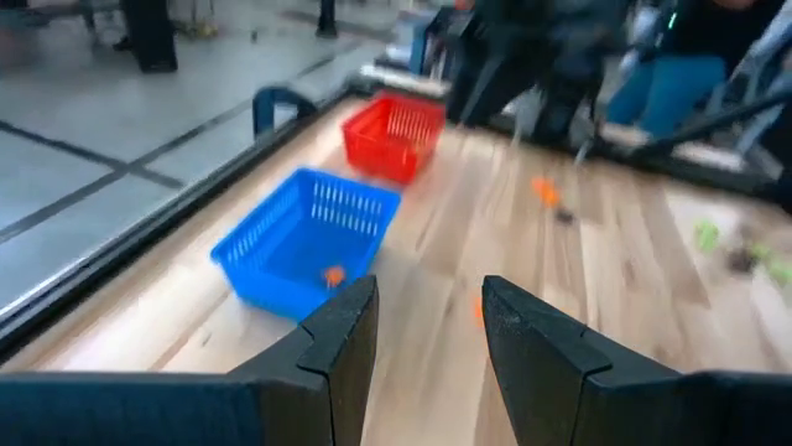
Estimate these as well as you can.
> Relative to my gripper, is the blue basket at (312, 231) on the left or the right?
A) right
B) left
B
> 48 cm forward along the gripper axis — would that still leave it short of the blue basket?
A) Yes
B) No
B
